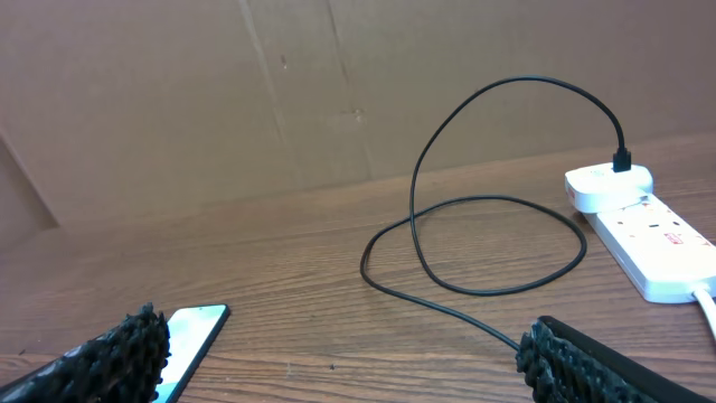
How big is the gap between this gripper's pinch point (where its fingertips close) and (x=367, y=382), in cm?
22.6

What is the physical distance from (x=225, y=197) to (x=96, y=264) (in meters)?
0.252

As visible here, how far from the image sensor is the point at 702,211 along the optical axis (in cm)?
35.9

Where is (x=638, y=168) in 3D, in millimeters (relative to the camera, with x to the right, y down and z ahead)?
(278, -31, 353)

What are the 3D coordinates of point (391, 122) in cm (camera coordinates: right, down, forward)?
(6.0, -12.8, 60.3)

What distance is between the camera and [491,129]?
568mm

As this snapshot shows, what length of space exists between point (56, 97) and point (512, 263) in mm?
901

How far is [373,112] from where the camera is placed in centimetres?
60.2

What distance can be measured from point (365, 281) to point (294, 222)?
219 mm

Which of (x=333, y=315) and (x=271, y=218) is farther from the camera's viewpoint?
(x=271, y=218)

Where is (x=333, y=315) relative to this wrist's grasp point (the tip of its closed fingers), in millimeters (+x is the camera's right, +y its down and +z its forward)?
(-21, 82, 275)

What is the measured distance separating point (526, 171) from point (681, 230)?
229mm

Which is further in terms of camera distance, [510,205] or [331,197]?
[331,197]

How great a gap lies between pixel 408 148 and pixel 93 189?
731 millimetres

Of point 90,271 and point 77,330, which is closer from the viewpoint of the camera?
point 77,330

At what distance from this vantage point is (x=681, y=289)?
0.896 feet

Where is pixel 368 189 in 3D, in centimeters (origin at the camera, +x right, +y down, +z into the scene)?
(2.3, -1.8, 61.7)

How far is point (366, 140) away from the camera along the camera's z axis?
0.627m

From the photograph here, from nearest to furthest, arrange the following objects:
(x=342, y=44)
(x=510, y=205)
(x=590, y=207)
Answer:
1. (x=590, y=207)
2. (x=510, y=205)
3. (x=342, y=44)

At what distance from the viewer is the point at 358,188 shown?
0.633 meters

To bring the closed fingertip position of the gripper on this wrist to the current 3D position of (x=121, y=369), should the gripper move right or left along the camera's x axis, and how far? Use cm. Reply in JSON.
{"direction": "left", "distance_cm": 4.8}

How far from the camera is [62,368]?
64 millimetres

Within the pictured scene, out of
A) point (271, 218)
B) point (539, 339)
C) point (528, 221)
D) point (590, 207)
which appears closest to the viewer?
point (539, 339)

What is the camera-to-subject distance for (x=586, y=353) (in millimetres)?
75

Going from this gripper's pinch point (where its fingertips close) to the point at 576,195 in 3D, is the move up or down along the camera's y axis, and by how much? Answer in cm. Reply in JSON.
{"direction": "up", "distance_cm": 4.0}

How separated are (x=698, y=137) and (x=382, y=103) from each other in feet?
1.434

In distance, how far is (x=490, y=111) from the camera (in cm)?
55.6
